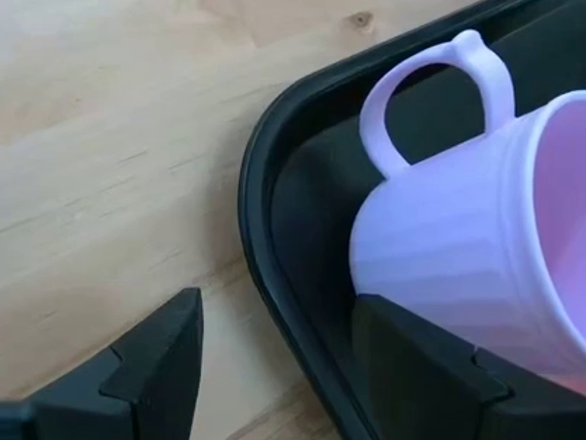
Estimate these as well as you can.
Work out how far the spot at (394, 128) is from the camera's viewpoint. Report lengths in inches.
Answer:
9.1 inches
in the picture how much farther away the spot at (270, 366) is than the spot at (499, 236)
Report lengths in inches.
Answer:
1.9 inches
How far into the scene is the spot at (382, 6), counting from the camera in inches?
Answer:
9.9 inches
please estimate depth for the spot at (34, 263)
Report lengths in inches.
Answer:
5.5 inches
